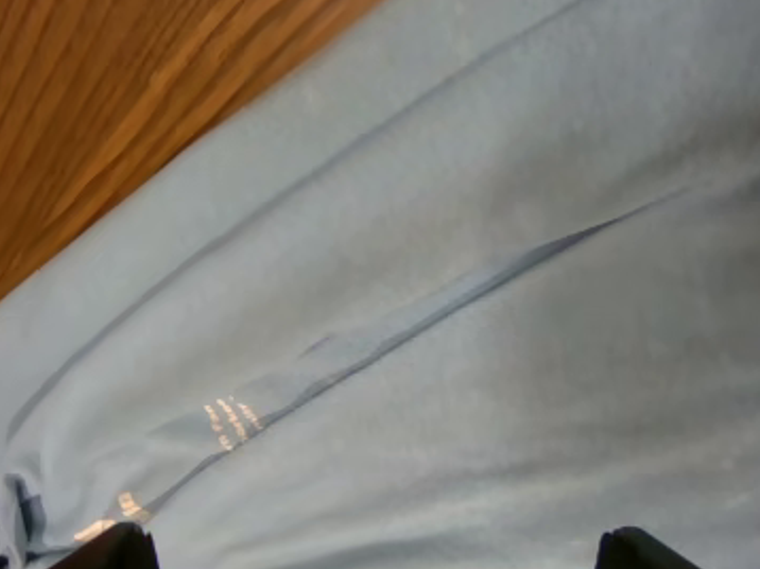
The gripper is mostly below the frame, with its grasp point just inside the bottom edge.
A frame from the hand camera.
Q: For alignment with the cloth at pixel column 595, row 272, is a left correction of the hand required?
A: Nope.
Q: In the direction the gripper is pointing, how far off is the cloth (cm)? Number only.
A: 11.2
